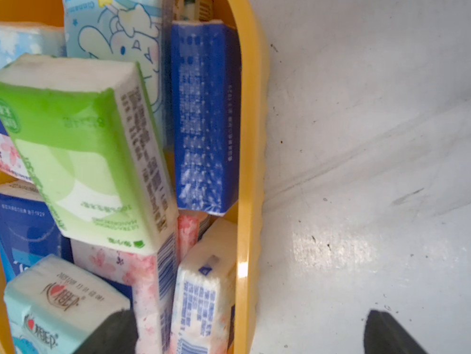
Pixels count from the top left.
### Side of the light green packet at pixel 71,107 with respect to the end effector: left or right?
I'm going with left.

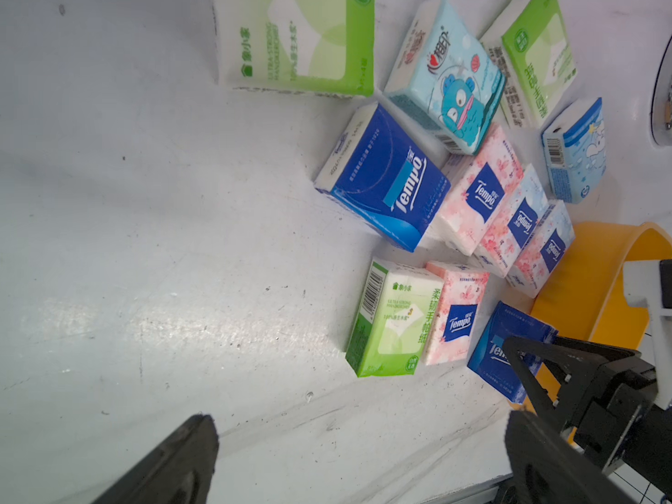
### Side of the pink packet at pixel 464,278 with respect to the end effector: left or right?
I'm going with right.

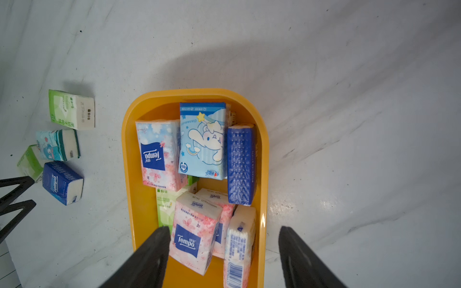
### Side of the yellow-orange plastic storage box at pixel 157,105 with respect to the end effector: left or right?
I'm going with left.

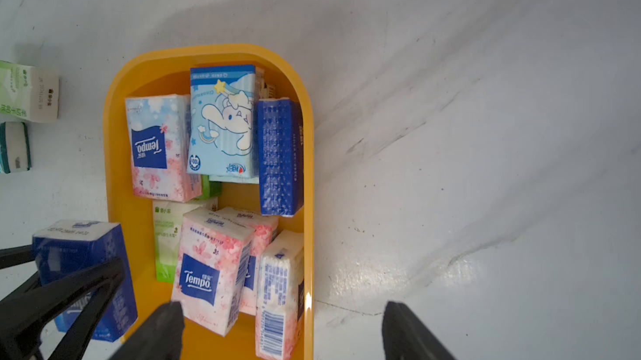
### Side of the light green packet at pixel 23,88 with respect to the end effector: left or right?
I'm going with left.

